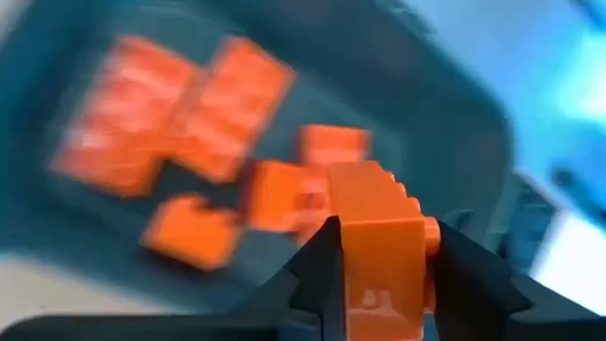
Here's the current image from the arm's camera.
From where the picture was taken, the teal bin is about 17.5 centimetres away.
From where the picture was taken, the orange block at pixel (x=190, y=233) is about 17.3 centimetres away.
The width of the orange block at pixel (x=190, y=233) is 2.6 centimetres.
The true length of the orange block at pixel (x=190, y=233), not its pixel size, is 3.8 centimetres.
